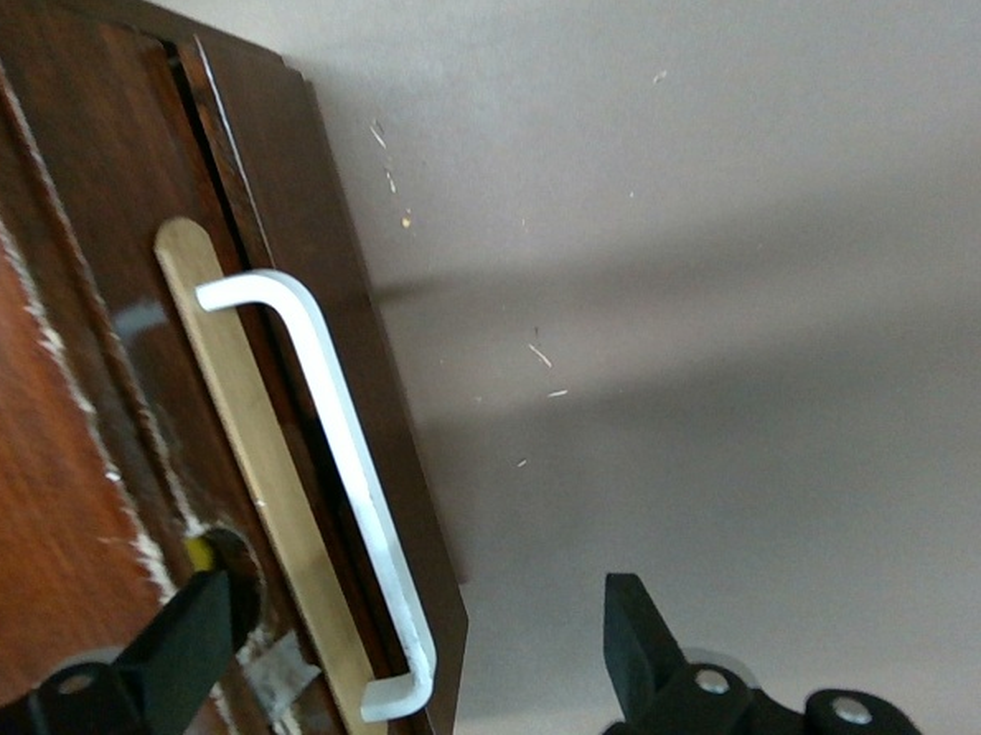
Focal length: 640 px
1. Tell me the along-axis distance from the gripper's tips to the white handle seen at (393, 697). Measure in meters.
0.052 meters.
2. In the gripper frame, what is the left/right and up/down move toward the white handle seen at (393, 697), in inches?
0.5 inches left; 2.6 inches down.
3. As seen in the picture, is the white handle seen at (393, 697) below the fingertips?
Yes.
